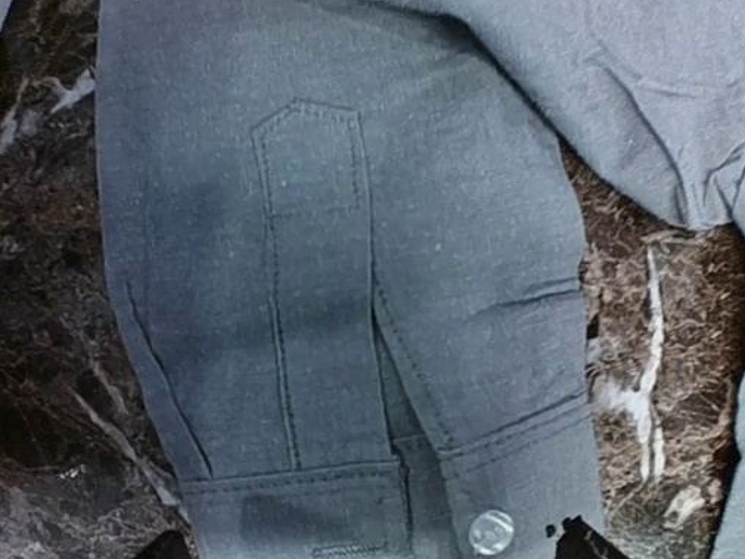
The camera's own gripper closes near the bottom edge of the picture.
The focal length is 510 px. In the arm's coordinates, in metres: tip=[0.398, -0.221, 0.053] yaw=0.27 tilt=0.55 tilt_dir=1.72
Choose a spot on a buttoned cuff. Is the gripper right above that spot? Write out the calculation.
Buttoned cuff: pixel (331, 540)
Spot straight below the gripper: (365, 508)
Error right in the image ≈ -0.010 m
Error up in the image ≈ -0.009 m
Image right, in the arm's axes = (cos(yaw), sin(yaw)) = (cos(0.27), sin(0.27)) = (0.964, 0.267)
Image up, in the arm's axes = (-sin(yaw), cos(yaw)) = (-0.267, 0.964)
Move = error right · image right + error up · image up = -0.010 · (0.964, 0.267) + (-0.009) · (-0.267, 0.964) = (-0.007, -0.011) m
New position = tip + move = (0.398, -0.221) + (-0.007, -0.011) = (0.391, -0.232) m
Length of the move = √((-0.007)² + (-0.011)²) = 0.013 m
Lined up (within 0.02 m)? 0.013 < 0.02, so yes
